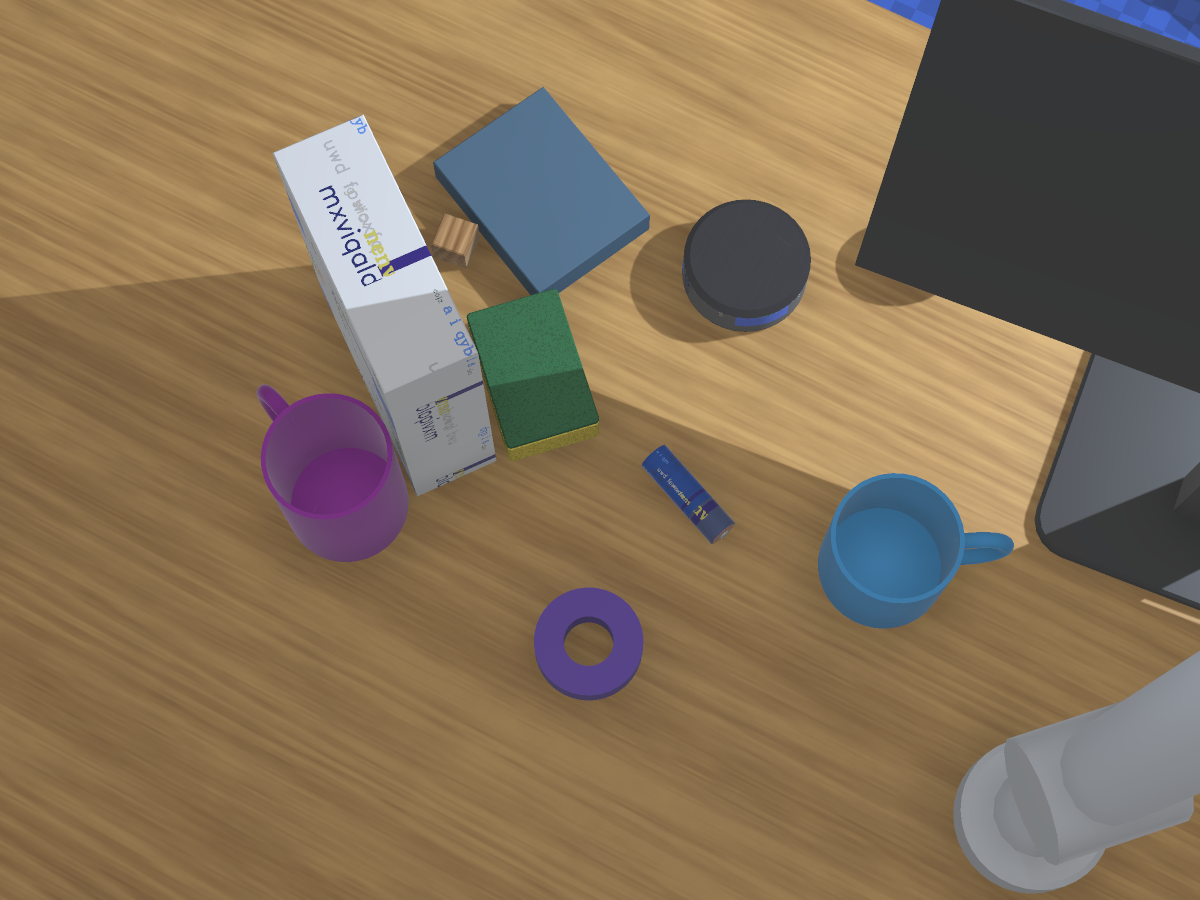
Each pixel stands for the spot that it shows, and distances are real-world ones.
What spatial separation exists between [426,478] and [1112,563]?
1.469ft

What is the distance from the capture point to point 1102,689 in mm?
1290

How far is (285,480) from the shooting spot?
4.247 ft

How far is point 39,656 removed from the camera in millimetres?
1296

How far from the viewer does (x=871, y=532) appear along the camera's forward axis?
1316 mm

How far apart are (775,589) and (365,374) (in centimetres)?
29.9

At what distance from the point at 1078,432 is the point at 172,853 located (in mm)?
645

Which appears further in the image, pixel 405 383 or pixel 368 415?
pixel 368 415

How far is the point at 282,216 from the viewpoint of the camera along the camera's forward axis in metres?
1.384

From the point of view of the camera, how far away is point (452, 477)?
4.338ft

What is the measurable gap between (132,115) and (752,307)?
45.7 centimetres

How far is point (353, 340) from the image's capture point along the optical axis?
1214mm

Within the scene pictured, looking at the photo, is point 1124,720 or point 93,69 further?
point 93,69

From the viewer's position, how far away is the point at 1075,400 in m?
1.339

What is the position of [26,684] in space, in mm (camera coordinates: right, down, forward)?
(-368, 150, 1290)

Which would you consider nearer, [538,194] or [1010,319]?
[1010,319]

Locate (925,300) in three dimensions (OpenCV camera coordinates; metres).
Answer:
(0.221, -0.102, 1.367)
